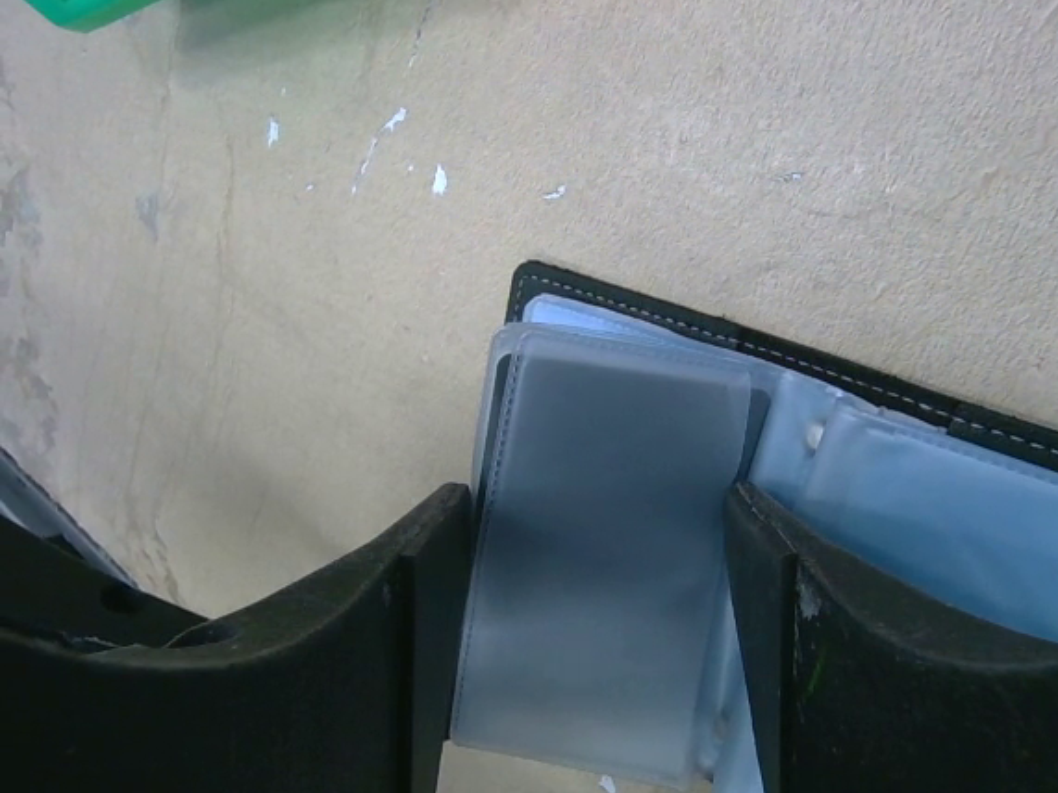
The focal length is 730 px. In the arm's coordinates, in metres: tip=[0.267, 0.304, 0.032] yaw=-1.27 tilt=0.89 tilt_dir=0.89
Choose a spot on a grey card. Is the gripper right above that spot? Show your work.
Grey card: pixel (603, 541)
Where the gripper would land: (599, 498)
Gap right in the picture ~ 0.004 m
Gap up in the picture ~ -0.007 m
Picture right, in the arm's axes = (cos(yaw), sin(yaw)) = (cos(-1.27), sin(-1.27)) = (0.296, -0.955)
Picture up, in the arm's axes = (-sin(yaw), cos(yaw)) = (0.955, 0.296)
Move = gap right * picture right + gap up * picture up = 0.004 * (0.296, -0.955) + (-0.007) * (0.955, 0.296) = (-0.006, -0.006) m
Target = tip + move = (0.267, 0.304) + (-0.006, -0.006) = (0.261, 0.298) m
Length of the move = sqrt((-0.006)**2 + (-0.006)**2) = 0.008 m
Lined up (within 0.02 m)? 0.008 < 0.02, so yes
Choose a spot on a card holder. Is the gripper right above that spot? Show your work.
Card holder: pixel (982, 514)
Where the gripper would land: (599, 498)
Gap right in the picture ~ 0.069 m
Gap up in the picture ~ 0.007 m (measured parallel to the ground, though from here the point appears below the landing spot)
Picture right, in the arm's axes = (cos(yaw), sin(yaw)) = (cos(-1.27), sin(-1.27)) = (0.296, -0.955)
Picture up, in the arm's axes = (-sin(yaw), cos(yaw)) = (0.955, 0.296)
Move = gap right * picture right + gap up * picture up = 0.069 * (0.296, -0.955) + 0.007 * (0.955, 0.296) = (0.027, -0.064) m
Target = tip + move = (0.267, 0.304) + (0.027, -0.064) = (0.294, 0.240) m
Length of the move = sqrt(0.027**2 + (-0.064)**2) = 0.069 m
Lined up (within 0.02 m)? 0.069 >= 0.02, so no
